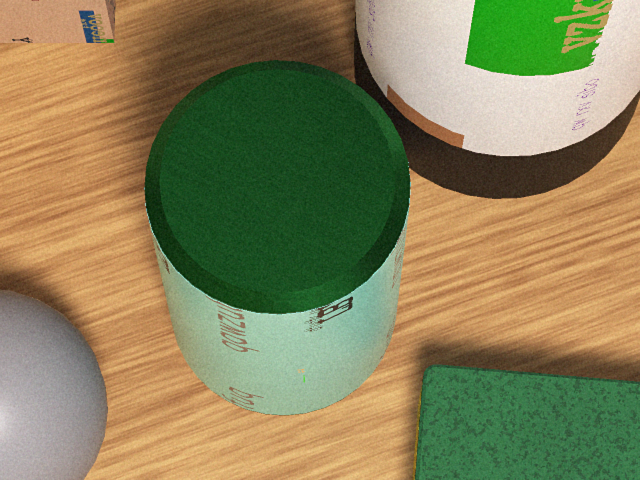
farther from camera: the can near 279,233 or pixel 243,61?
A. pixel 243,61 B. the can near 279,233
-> A.
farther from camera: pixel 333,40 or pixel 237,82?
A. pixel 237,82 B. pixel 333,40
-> B.
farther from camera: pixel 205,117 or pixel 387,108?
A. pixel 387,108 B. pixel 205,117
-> A.
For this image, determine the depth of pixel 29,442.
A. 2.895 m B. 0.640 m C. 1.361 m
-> B.
